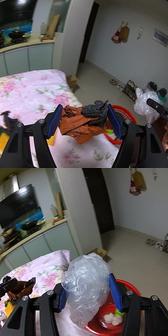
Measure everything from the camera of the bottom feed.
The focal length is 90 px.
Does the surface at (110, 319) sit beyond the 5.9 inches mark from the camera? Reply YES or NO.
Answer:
YES
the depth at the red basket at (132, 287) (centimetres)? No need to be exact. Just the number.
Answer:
25
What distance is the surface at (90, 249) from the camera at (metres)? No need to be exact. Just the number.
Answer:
1.27
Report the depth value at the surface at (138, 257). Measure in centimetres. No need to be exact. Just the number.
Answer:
122
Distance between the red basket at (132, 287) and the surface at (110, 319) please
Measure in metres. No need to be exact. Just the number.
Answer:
0.18
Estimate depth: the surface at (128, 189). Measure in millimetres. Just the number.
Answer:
1360
